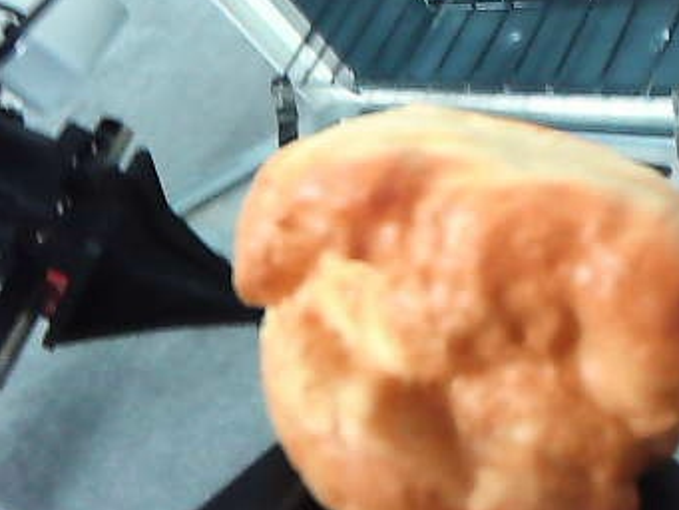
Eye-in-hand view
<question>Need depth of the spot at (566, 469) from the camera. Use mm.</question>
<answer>I'd say 80 mm.</answer>
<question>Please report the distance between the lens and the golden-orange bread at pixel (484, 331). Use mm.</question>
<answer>Its depth is about 80 mm.</answer>
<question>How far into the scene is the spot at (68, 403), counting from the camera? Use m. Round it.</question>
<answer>Close to 0.62 m.</answer>
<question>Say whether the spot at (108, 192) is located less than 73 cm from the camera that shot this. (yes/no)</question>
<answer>Yes</answer>
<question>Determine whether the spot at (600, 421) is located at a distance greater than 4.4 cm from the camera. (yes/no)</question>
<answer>Yes</answer>
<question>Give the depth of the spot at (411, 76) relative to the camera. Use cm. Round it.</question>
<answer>Maybe 54 cm.</answer>
